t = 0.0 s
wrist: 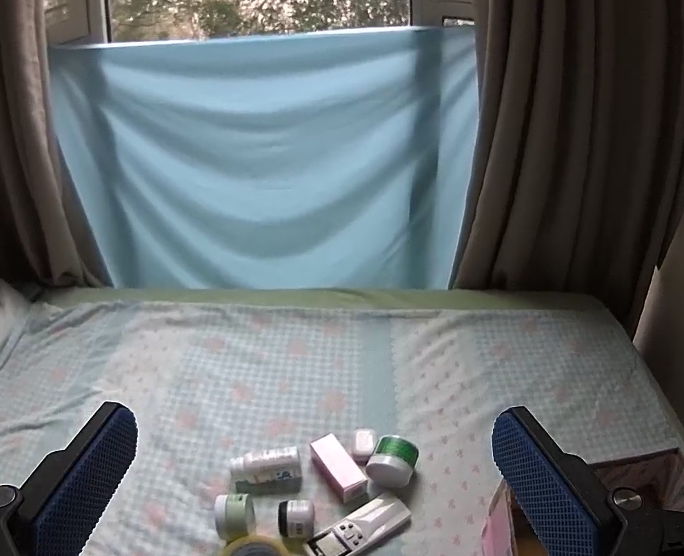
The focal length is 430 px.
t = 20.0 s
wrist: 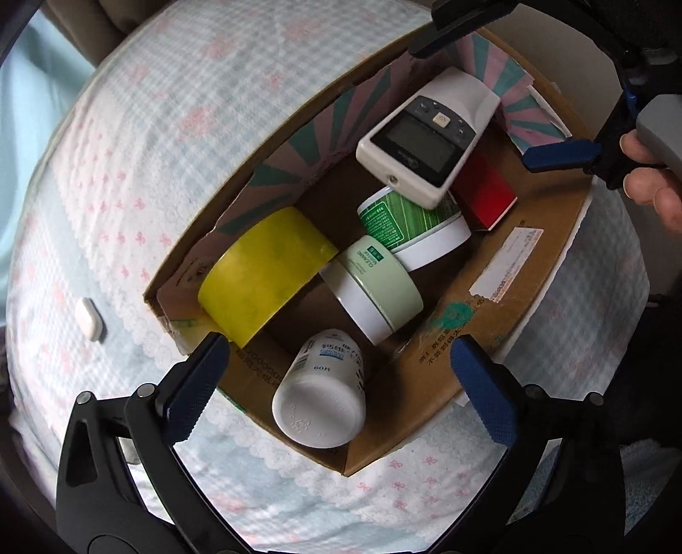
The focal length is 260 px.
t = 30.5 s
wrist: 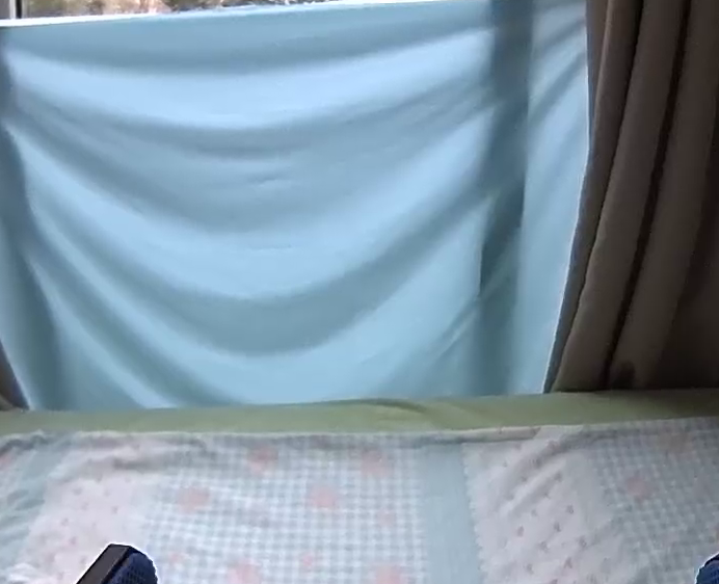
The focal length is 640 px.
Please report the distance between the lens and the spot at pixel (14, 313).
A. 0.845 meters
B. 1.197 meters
B.
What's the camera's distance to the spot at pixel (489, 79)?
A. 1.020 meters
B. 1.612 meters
A.
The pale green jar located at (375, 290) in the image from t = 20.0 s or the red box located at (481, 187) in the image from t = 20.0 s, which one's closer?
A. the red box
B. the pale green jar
B.
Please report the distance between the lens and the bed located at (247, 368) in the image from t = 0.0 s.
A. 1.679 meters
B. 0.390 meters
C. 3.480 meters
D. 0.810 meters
D.
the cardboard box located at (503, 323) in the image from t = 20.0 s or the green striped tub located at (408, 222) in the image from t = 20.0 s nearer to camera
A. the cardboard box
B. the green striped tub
A.
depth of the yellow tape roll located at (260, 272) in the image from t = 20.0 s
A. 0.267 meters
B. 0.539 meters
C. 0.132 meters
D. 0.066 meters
C.
